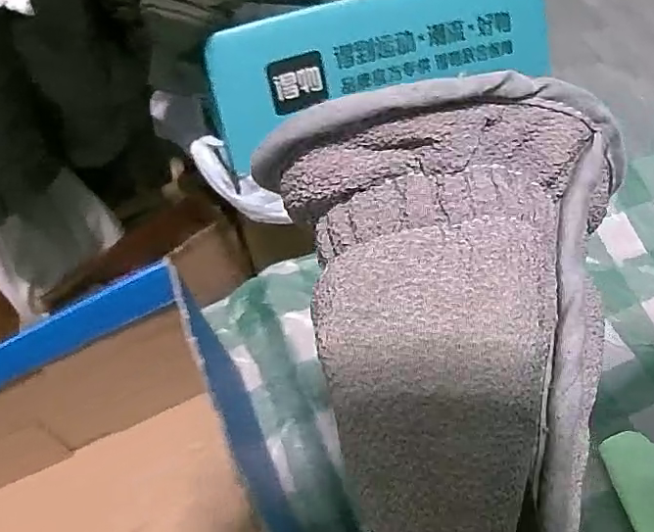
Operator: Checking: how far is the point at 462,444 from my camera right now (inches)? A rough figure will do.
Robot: Close to 3 in.
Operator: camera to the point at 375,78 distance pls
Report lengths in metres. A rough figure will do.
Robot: It's 0.54 m away.
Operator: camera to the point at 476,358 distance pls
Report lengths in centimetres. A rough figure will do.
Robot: I'd estimate 9 cm.
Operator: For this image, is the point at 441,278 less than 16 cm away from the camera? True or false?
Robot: true
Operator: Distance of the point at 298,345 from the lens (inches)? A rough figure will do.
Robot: The point at 298,345 sits about 14 in away.
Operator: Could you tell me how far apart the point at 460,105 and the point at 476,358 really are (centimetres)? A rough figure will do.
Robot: ~5 cm
